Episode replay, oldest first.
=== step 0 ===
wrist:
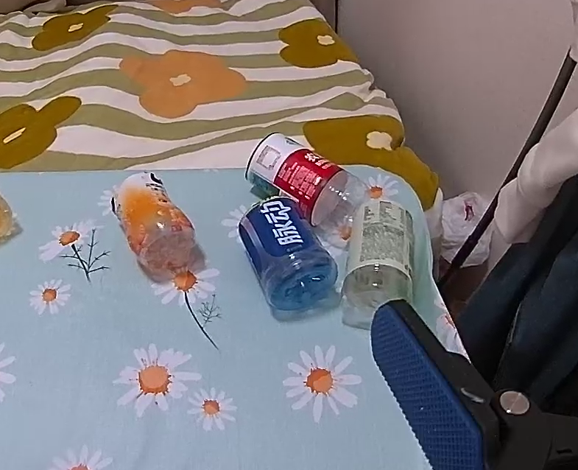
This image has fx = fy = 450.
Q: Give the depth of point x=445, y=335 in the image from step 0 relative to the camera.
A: Approximately 352 mm
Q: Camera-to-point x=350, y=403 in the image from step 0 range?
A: Approximately 356 mm
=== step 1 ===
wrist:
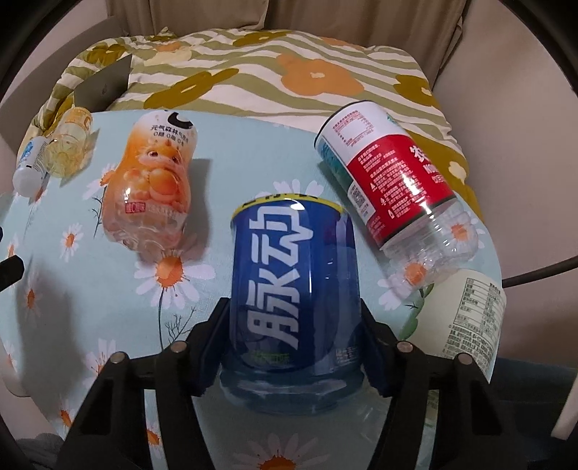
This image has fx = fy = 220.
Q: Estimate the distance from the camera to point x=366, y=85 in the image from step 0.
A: Approximately 971 mm
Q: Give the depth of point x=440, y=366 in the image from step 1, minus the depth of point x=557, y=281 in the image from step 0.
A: -251 mm
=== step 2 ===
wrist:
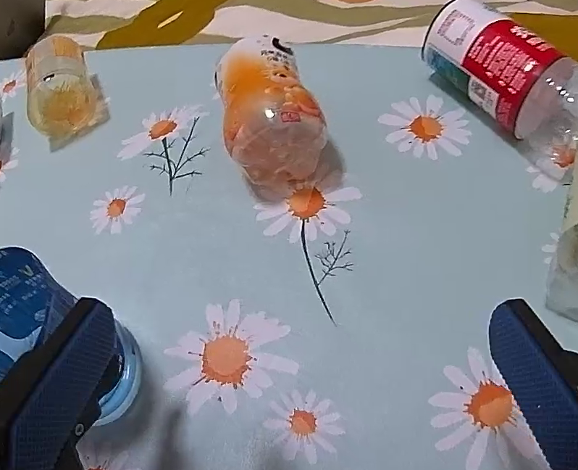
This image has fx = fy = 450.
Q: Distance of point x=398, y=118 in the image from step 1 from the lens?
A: Approximately 465 mm
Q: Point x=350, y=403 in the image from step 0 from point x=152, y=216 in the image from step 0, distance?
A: Approximately 236 mm
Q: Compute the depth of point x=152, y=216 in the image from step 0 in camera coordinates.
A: Approximately 387 mm
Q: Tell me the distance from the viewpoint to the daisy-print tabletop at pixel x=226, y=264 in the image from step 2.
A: Approximately 255 mm
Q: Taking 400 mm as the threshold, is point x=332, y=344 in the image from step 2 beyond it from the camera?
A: Nope
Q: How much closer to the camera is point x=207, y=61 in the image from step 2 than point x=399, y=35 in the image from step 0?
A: 778 mm
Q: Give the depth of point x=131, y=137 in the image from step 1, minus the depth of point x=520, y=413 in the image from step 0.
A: 27 mm
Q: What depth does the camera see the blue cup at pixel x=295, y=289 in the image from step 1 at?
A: Approximately 77 mm
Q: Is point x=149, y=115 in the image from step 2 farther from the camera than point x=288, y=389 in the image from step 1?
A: Yep
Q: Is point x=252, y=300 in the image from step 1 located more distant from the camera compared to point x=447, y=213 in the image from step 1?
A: Nope
